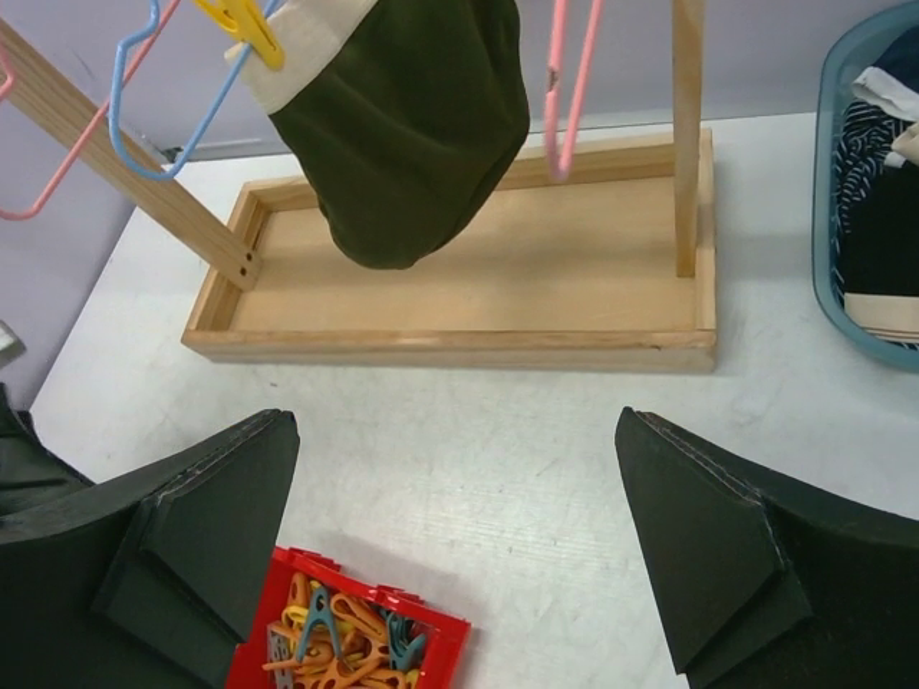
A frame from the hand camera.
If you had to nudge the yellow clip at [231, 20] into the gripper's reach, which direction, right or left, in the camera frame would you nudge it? right
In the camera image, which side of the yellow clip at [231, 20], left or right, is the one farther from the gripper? left
